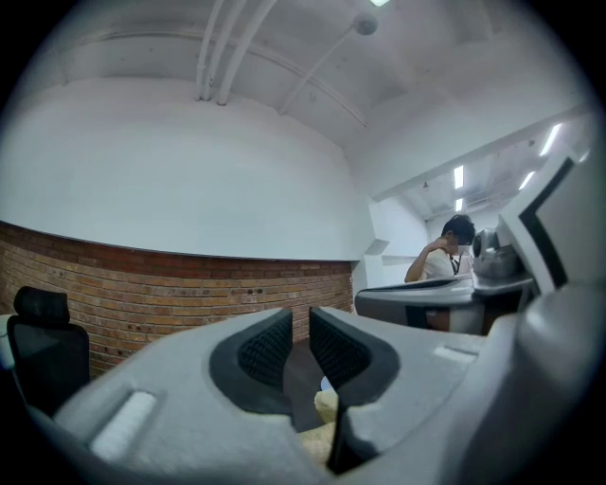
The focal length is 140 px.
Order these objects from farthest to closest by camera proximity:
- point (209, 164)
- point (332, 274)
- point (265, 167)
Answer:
point (332, 274)
point (265, 167)
point (209, 164)

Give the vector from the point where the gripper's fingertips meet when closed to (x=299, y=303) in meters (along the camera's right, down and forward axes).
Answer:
(-0.032, 0.498, 1.041)

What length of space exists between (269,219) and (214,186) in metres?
0.442

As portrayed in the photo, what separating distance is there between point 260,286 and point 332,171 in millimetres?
1494

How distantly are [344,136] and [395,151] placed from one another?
0.801m

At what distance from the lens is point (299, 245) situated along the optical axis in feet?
3.684

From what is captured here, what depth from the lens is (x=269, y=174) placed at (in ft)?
3.608

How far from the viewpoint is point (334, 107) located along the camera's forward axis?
4.415ft

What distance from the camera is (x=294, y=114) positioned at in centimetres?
142.5

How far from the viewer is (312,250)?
3.904ft

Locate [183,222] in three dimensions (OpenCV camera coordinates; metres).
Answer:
(-0.689, -0.096, 0.684)

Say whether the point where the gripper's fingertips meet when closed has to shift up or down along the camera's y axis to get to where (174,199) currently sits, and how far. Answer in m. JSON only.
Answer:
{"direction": "up", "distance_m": 0.289}

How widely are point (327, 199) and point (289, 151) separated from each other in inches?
24.61

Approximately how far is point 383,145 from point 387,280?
1900mm

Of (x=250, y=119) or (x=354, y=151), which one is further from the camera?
(x=354, y=151)

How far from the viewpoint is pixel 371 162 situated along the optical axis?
5.196 feet

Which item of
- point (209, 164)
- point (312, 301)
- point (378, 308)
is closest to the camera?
point (378, 308)

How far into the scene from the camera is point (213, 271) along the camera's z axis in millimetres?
838

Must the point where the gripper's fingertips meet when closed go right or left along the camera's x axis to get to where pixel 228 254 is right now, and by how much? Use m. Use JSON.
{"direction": "left", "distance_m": 0.455}

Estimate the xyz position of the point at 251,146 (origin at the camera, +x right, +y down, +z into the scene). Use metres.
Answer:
(-0.433, -0.786, 1.052)

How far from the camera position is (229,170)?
0.907 metres

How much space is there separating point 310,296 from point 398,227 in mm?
2366

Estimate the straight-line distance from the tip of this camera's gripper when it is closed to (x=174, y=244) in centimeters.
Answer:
88.7

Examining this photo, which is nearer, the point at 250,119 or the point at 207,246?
the point at 207,246

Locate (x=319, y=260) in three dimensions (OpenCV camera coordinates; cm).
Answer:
(14.7, 18.3, 121.6)

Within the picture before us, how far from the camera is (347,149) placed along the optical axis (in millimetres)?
1895

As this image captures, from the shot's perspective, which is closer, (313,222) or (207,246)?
(207,246)
